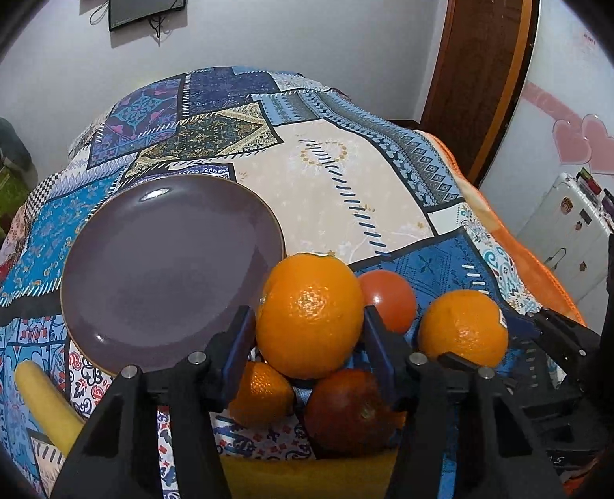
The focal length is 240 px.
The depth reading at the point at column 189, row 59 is 85.9 centimeters.
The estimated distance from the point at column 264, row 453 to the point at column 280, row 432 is 1.6 centimeters.
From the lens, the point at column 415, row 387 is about 6.3 centimeters away.
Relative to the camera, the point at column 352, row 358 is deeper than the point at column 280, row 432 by 3.6 centimeters.
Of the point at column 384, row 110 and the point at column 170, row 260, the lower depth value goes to the point at column 170, row 260.
